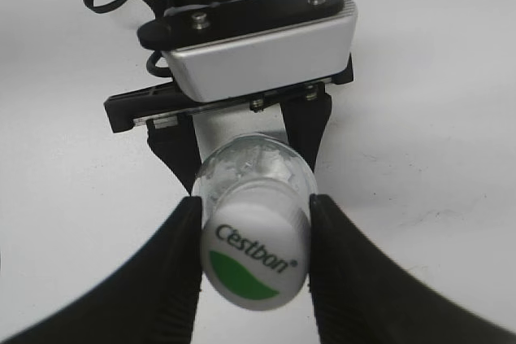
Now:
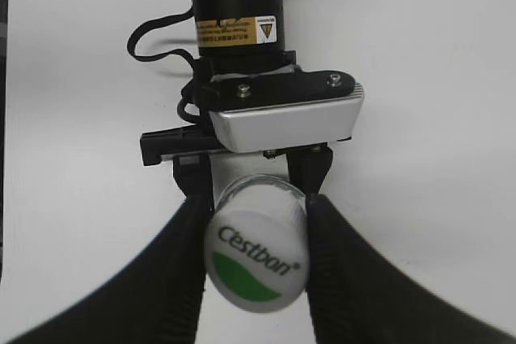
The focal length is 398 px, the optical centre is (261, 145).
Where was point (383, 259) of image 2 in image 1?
on the gripper
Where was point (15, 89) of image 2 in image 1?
out of view
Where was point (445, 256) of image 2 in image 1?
[477, 205]
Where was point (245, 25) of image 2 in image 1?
out of view
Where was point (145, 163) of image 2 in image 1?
[114, 130]
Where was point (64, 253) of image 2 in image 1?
[54, 233]
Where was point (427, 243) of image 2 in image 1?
[455, 192]
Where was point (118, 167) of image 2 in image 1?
[99, 136]
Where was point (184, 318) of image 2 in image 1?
on the gripper
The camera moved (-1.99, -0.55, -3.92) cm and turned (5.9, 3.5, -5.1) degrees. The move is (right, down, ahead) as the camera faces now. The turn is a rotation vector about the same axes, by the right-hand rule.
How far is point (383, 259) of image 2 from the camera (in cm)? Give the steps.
Same point in image 1: it moves with the camera, so can't triangulate
Depth by eye ≈ 8.4 cm
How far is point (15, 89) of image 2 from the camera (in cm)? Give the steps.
Same point in image 1: out of view, so can't triangulate
Depth by eye ≈ 31.8 cm
